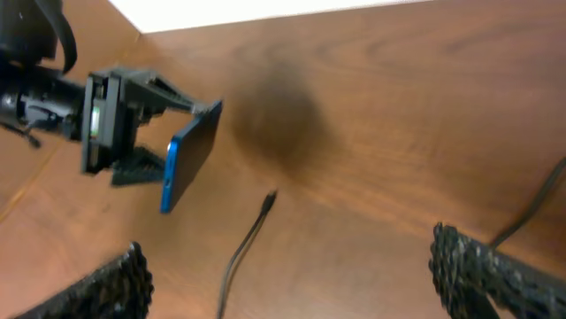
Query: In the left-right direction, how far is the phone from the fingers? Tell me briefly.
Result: Best guess: 83 millimetres to the left.
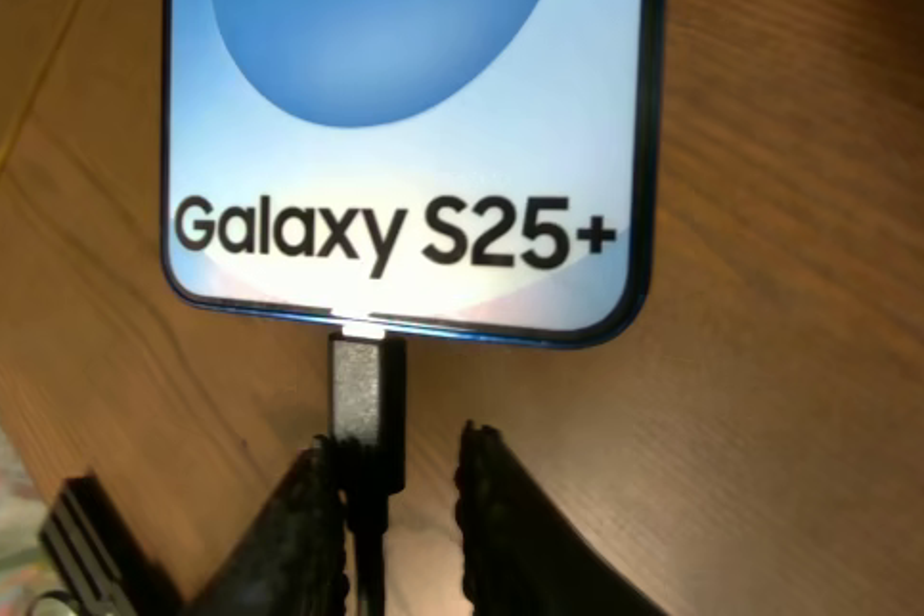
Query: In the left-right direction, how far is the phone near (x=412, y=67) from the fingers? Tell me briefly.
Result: Best guess: 4 millimetres to the right.
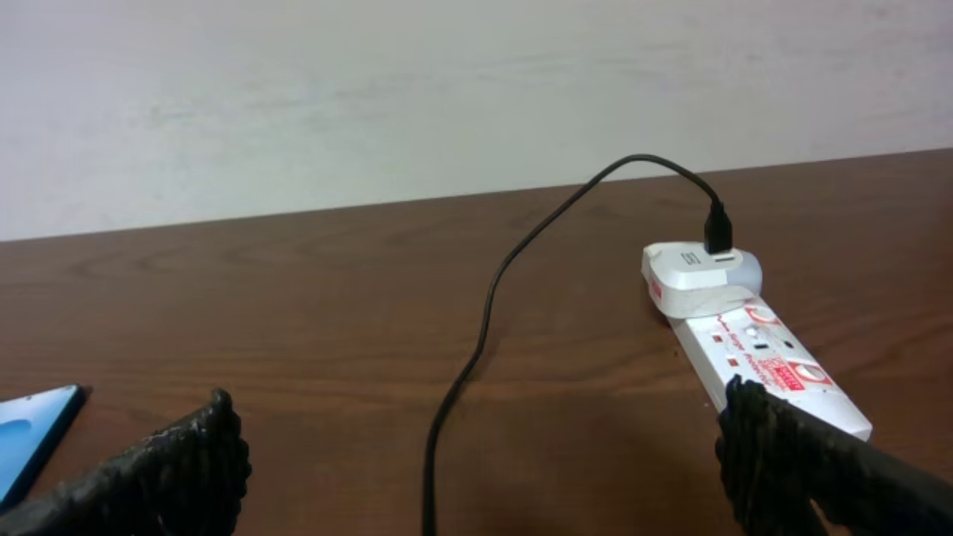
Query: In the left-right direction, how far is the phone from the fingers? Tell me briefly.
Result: Best guess: 319 millimetres to the left.
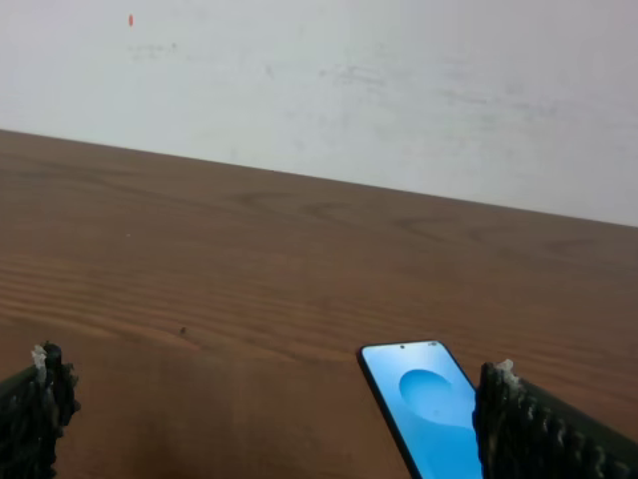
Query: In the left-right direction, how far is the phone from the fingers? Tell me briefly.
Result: Best guess: 104 millimetres to the right.
